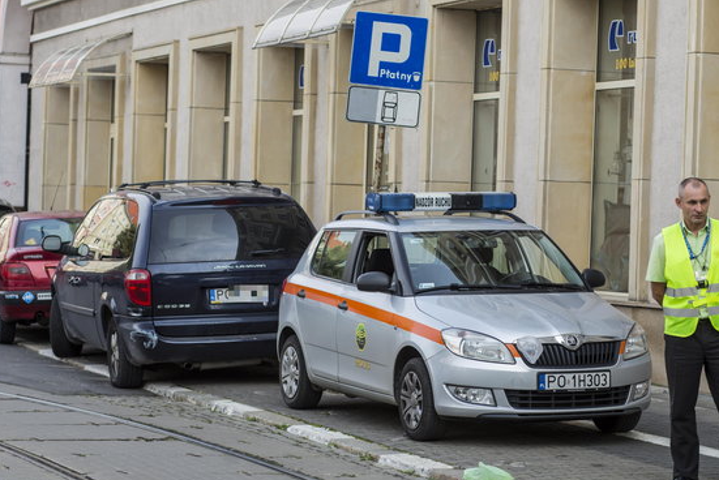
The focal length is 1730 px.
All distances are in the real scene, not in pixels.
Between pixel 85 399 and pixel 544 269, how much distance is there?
4.29 metres

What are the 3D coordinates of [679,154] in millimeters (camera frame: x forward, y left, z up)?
(16217, -3005, 805)

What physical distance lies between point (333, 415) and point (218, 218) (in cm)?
270

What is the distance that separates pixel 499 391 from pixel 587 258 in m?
7.36

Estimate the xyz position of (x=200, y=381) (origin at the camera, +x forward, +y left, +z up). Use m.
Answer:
(16.09, 1.48, -1.31)

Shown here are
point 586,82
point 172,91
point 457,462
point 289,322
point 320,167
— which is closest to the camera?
point 457,462

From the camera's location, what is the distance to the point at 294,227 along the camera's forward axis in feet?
51.9

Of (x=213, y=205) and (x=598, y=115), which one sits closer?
(x=213, y=205)

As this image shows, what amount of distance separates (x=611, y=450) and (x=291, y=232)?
495 cm

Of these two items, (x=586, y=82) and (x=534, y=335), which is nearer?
(x=534, y=335)

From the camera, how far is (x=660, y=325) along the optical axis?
52.5ft

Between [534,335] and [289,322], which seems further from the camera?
[289,322]

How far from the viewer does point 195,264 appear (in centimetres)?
1519

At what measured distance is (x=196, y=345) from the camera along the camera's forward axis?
1512 centimetres

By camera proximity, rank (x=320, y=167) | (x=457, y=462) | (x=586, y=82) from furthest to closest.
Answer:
(x=320, y=167), (x=586, y=82), (x=457, y=462)

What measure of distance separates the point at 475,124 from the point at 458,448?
32.5 feet

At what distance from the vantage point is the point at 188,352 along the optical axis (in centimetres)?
1509

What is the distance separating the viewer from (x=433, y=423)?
461 inches

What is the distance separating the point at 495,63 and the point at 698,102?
508 cm

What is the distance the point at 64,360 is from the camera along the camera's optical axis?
18181mm

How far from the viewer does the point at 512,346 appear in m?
11.5

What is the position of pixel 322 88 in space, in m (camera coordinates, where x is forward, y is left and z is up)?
(24.20, 0.51, 2.11)

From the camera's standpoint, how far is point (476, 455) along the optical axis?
11273 mm
